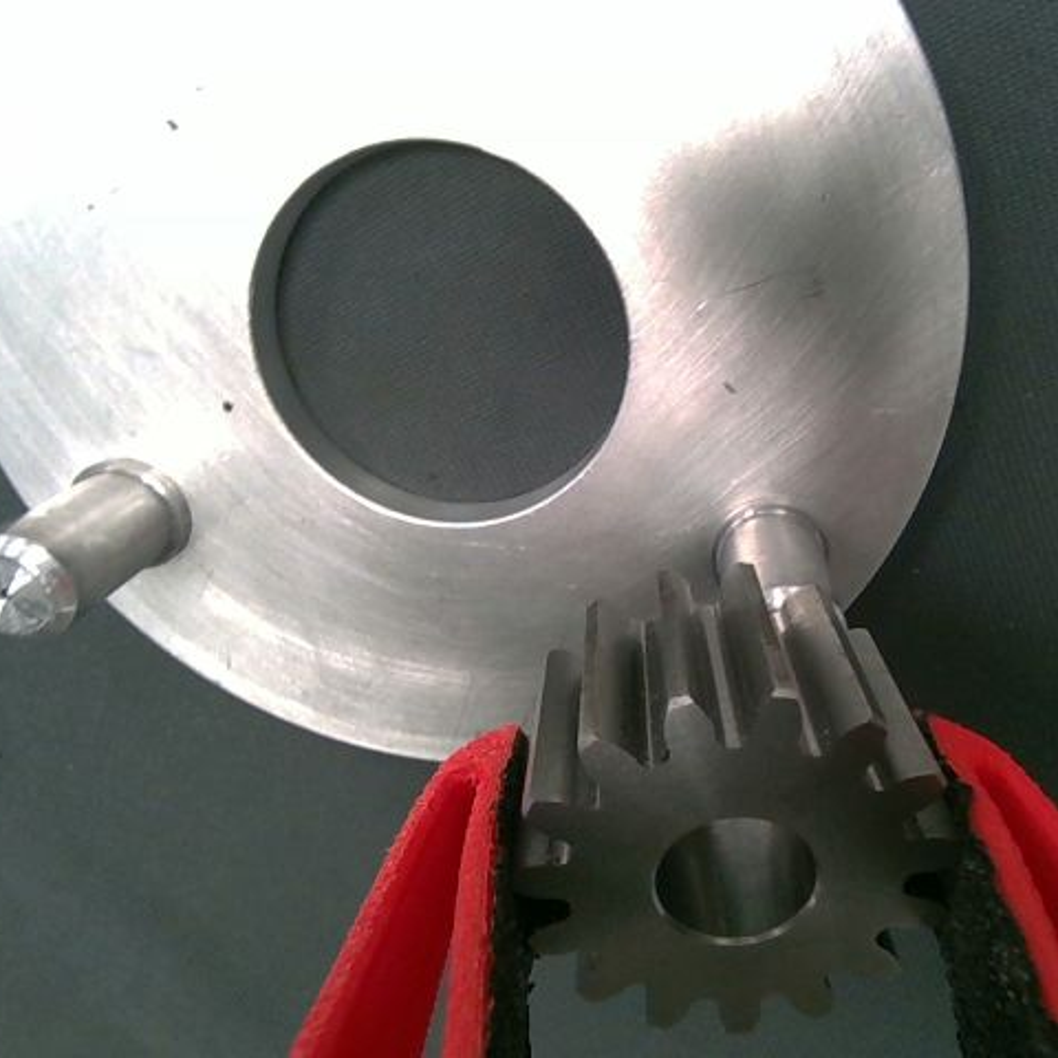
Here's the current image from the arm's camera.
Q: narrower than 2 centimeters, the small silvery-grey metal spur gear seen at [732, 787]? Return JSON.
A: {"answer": false}
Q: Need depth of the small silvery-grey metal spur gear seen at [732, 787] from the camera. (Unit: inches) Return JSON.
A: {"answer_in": 2.9}
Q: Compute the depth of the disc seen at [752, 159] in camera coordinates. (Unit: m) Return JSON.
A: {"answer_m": 0.100}
